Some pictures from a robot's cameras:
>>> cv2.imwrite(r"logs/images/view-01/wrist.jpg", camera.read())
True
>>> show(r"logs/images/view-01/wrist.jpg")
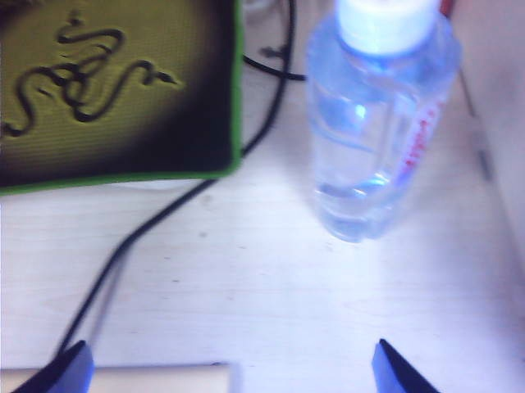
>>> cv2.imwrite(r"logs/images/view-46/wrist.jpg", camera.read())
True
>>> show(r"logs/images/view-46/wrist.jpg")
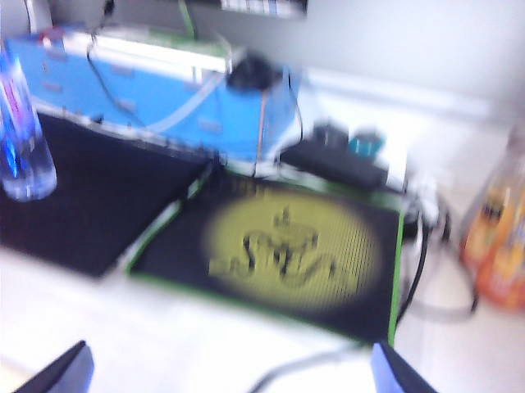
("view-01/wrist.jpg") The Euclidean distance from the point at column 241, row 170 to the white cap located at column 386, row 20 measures 20.2 centimeters.
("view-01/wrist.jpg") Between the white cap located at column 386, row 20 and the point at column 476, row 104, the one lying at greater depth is the point at column 476, row 104.
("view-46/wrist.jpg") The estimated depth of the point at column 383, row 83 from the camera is 67.1 centimeters.
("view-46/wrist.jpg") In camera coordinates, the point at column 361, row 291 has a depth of 39.3 centimeters.
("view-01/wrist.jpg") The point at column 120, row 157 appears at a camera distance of 24.4 centimeters.
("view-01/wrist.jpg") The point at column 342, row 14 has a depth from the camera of 12.1 centimeters.
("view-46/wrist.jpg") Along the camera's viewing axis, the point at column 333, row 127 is 70.0 centimeters out.
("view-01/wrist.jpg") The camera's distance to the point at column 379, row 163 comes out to 17.0 centimeters.
